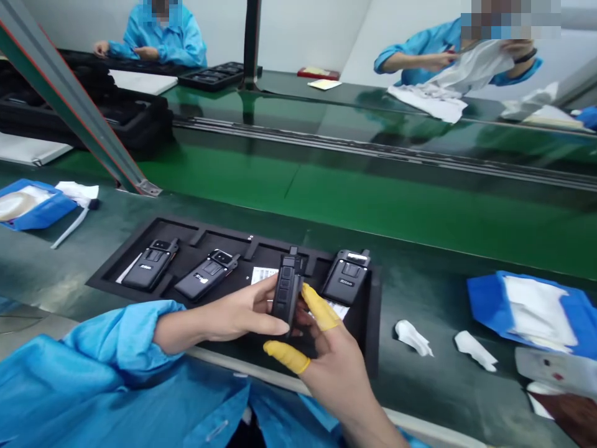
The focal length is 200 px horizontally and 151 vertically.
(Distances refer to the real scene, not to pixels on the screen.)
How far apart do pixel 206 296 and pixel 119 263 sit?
20.3cm

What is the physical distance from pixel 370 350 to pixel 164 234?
451 millimetres

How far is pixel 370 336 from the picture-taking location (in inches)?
13.51

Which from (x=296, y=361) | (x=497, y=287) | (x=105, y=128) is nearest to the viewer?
(x=296, y=361)

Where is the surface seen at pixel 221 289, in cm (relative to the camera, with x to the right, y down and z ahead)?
(-13.7, 15.5, 33.4)

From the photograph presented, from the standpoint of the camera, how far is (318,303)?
23.2 cm

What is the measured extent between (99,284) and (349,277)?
1.438 feet

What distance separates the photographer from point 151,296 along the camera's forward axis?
289 millimetres

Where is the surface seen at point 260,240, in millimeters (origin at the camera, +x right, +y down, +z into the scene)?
(-78, 43, 401)

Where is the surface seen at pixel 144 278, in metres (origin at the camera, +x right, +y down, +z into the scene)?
(-0.268, 0.128, 0.296)

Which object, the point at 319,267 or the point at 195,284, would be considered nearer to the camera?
the point at 195,284

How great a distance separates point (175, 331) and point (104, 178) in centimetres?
56.4

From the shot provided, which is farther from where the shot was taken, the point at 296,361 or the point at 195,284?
the point at 195,284

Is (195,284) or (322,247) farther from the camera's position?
(322,247)

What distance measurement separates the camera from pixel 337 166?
1.544 metres

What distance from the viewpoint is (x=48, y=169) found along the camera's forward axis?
41.9cm

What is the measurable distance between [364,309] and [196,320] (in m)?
0.285

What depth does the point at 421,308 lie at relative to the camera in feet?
1.392

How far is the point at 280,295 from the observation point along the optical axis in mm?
219

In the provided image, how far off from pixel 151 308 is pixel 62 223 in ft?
1.355

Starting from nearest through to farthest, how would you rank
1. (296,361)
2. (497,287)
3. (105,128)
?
(296,361), (105,128), (497,287)

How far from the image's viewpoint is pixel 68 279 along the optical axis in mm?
292

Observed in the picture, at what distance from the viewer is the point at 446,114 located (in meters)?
1.045
